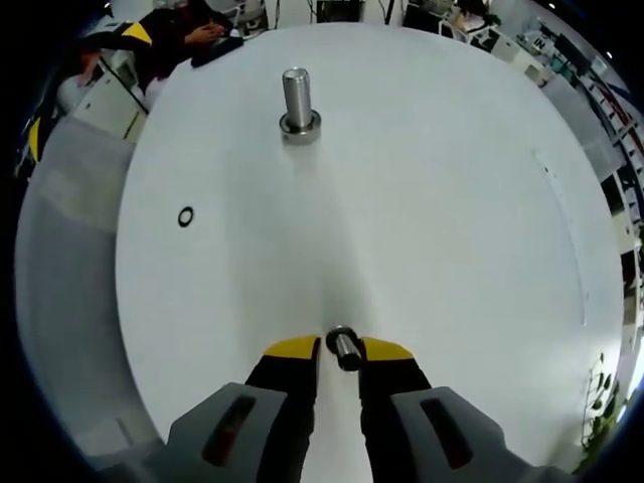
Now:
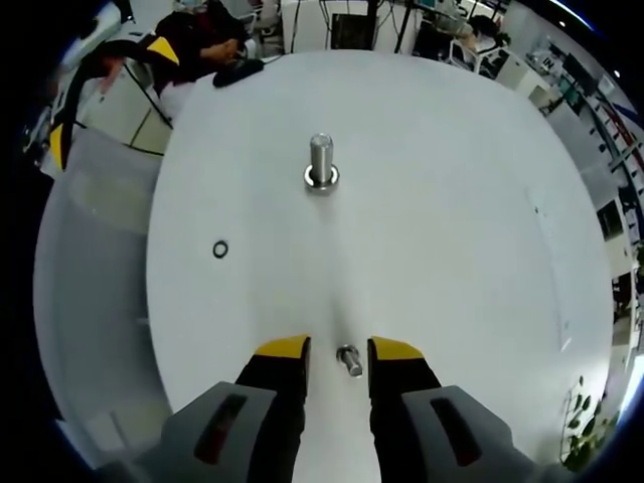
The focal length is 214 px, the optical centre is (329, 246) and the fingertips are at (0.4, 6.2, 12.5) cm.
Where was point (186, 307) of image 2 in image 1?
[153, 290]
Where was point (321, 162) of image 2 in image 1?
[297, 100]
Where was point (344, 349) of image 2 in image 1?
[337, 332]
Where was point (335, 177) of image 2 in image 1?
[316, 122]
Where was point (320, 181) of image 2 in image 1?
[298, 126]
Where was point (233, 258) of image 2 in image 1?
[200, 225]
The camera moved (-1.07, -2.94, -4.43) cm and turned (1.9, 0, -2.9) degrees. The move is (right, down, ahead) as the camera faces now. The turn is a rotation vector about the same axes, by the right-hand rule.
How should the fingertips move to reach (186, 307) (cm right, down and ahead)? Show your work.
Match in image 1: (153, 290)
Lens distortion: too large to triangulate
Depth by eye ≈ 17.9 cm
Right of the camera ≈ -14.7 cm
Down from the camera ≈ 6.3 cm
From the fingertips = (right, down, depth) - fingertips = (-14.7, 6.3, 17.9) - (0.4, 6.2, 12.5) = (-15.1, 0.1, 5.4) cm
Between the fingers? no
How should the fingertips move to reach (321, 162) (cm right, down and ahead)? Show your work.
Match in image 1: (297, 100)
Lens distortion: too large to triangulate
Depth by eye ≈ 17.7 cm
Right of the camera ≈ -0.7 cm
Down from the camera ≈ -7.3 cm
From the fingertips = (right, down, depth) - fingertips = (-0.7, -7.3, 17.7) - (0.4, 6.2, 12.5) = (-1.1, -13.5, 5.2) cm
Between the fingers? no
